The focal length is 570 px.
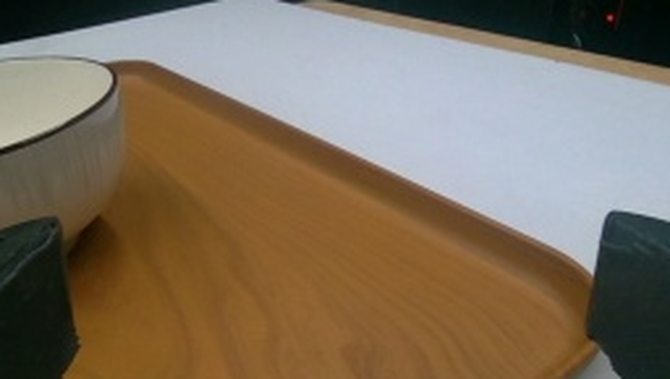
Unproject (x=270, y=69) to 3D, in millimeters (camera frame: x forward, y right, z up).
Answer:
(437, -50, 92)

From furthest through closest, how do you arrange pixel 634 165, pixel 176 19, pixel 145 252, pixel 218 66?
1. pixel 176 19
2. pixel 218 66
3. pixel 634 165
4. pixel 145 252

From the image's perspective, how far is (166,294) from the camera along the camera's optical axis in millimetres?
199

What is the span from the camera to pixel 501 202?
25.9cm

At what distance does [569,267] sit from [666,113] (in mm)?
194

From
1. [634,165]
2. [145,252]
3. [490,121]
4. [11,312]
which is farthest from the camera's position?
[490,121]

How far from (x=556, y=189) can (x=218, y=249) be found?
0.505ft

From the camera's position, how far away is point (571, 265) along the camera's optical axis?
19.5cm

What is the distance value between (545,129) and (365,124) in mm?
99

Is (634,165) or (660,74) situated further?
(660,74)

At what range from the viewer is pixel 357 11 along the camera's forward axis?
0.68 meters

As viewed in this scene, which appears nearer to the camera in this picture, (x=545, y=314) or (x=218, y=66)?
(x=545, y=314)

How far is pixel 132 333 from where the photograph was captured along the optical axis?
18.1 centimetres

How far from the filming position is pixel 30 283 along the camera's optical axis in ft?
0.24

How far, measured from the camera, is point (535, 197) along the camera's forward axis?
0.859 ft

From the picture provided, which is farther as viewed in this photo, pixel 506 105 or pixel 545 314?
pixel 506 105

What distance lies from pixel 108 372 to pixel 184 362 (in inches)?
0.91

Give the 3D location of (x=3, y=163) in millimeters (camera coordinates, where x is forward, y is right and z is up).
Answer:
(160, -98, 8)

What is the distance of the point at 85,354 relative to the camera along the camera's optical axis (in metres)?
0.17

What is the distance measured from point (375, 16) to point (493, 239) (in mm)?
483

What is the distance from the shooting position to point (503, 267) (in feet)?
0.69

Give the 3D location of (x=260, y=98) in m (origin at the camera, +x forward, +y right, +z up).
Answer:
(0.380, -0.051, 0.061)

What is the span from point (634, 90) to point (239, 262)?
0.29 m
